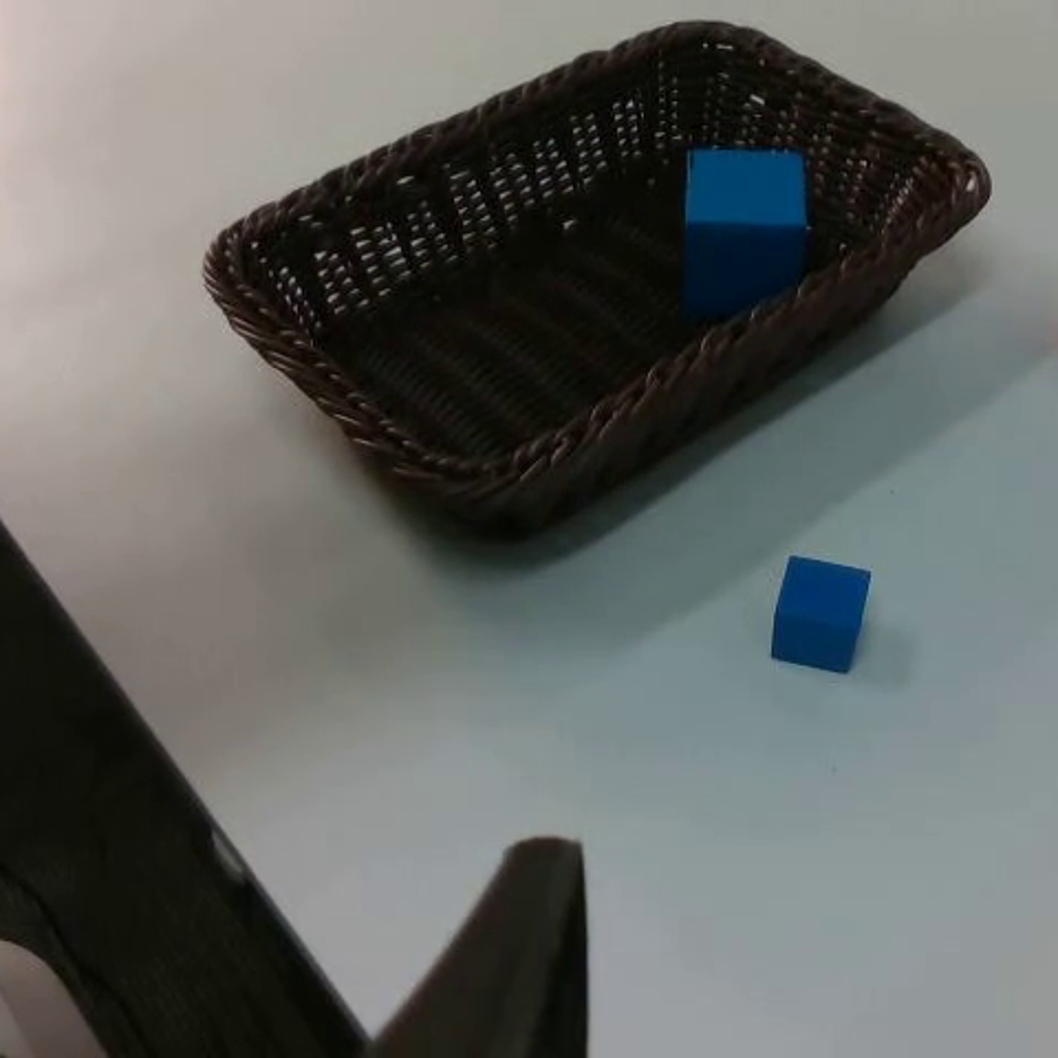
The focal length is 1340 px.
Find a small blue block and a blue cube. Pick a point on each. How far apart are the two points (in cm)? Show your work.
Small blue block: pixel (823, 600), depth ~ 46.0 cm
Blue cube: pixel (743, 214), depth ~ 55.2 cm
Difference in the image plane ~ 15.7 cm
Depth difference = 55.2 - 46.0 = 9.2 cm
Distance = sqrt(difference in the image plane**2 + depth difference**2) = sqrt(15.7**2 + 9.2**2) = 18.2 cm
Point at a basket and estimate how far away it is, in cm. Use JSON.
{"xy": [463, 292], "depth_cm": 60.9}
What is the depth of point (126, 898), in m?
1.272
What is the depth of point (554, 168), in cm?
62.3
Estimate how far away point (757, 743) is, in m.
0.456
